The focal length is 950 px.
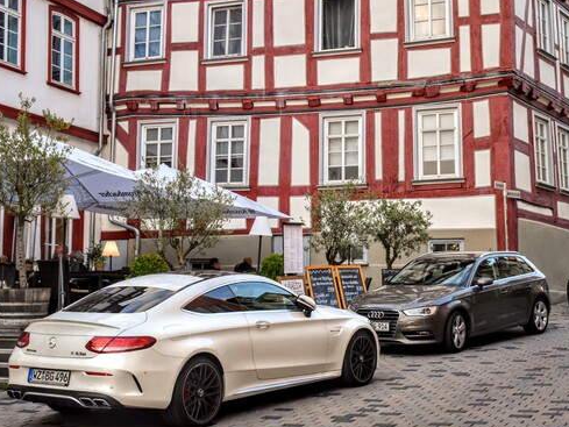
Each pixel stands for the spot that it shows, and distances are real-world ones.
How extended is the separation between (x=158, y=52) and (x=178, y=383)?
17.5 m

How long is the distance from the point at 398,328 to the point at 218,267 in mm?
7983

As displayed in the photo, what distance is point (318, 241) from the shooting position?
19.0m

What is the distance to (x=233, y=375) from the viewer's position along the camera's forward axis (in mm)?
9013

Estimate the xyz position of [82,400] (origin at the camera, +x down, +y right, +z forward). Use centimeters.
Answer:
(159, -172, 811)

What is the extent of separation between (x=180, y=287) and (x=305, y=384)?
2160 millimetres

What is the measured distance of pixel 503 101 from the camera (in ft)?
70.0

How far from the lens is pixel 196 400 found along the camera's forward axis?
8.56m

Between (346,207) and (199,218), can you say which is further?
(346,207)

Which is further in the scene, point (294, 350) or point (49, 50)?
point (49, 50)

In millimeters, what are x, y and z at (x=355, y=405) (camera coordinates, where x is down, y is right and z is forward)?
(1956, 723, 9635)

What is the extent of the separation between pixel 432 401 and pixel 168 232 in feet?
20.6

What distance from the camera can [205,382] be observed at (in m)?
8.66

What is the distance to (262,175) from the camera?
2361cm

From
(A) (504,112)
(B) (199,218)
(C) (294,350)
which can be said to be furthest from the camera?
(A) (504,112)

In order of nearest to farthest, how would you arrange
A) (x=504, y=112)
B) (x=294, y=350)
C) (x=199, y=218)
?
(x=294, y=350), (x=199, y=218), (x=504, y=112)

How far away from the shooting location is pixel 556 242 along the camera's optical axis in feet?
76.6

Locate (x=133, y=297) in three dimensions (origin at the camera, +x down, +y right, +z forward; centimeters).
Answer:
(80, -144, 907)

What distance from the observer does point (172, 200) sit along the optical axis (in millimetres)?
14642

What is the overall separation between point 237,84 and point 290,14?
2192 millimetres

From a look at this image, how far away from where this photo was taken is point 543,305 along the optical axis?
16.3 meters

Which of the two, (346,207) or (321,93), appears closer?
(346,207)

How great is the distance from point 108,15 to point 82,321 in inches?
690
